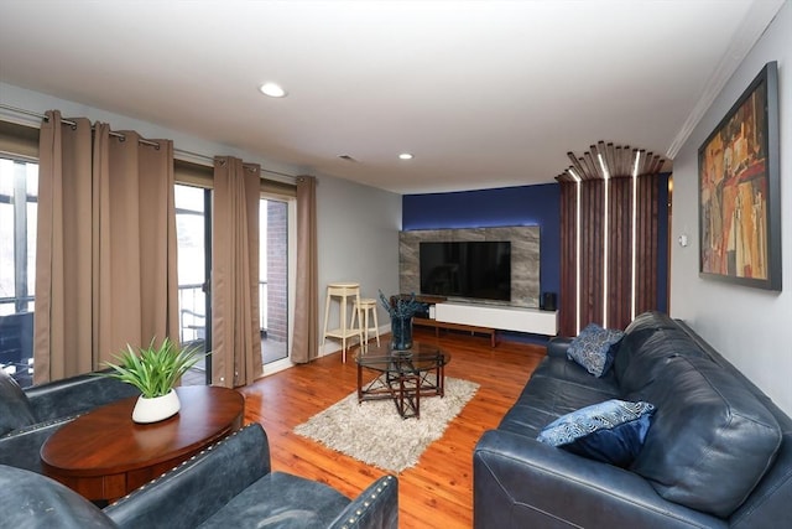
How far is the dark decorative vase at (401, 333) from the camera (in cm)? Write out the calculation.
Edges: (401, 316), (401, 350)
True size ≈ 30.7 cm
Size in the image = 350 - 316 = 34 px
Focal length ≈ 350 px
Depth = focal length × true size / size in the image = 350 × 30.7 / 34 = 316.0 cm
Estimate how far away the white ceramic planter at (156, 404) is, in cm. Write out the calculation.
Edges: (132, 413), (180, 403)
True size ≈ 21.6 cm
Size in the image = √((180 - 132)² + (413 - 403)²) = 49 px
Depth = focal length × true size / size in the image = 350 × 21.6 / 49 = 154.3 cm
